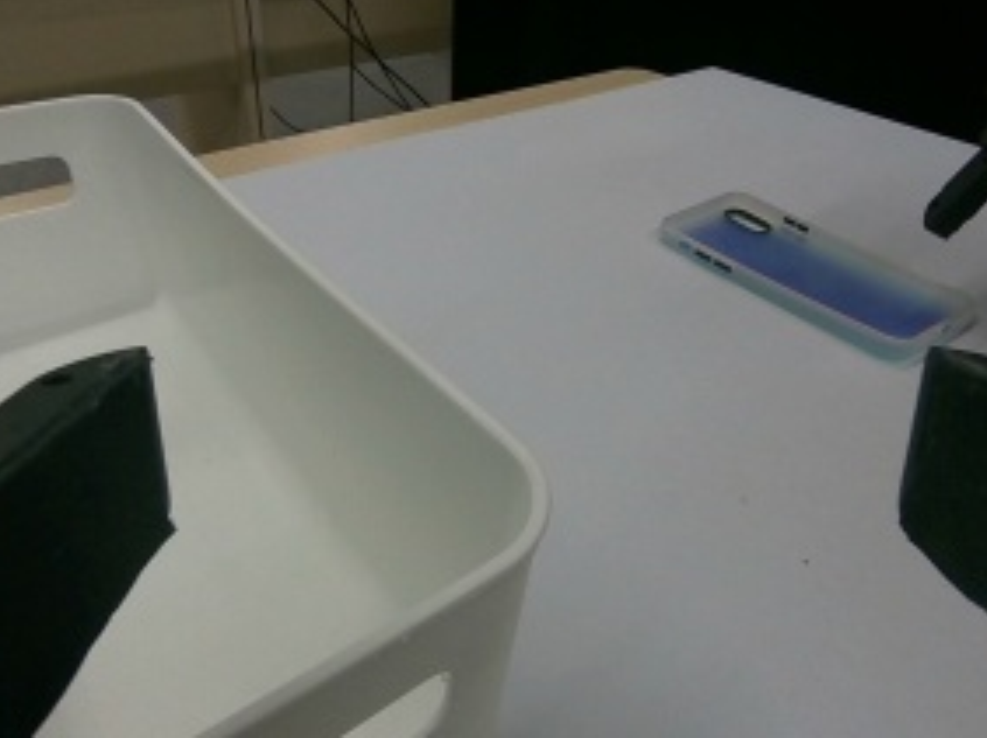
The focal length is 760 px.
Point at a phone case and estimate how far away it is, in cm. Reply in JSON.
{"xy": [841, 288], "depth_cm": 38.4}
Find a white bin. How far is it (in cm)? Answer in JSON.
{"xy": [316, 620], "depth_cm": 21.9}
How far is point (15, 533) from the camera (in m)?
0.064
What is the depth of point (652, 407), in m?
0.306
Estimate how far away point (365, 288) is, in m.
0.371
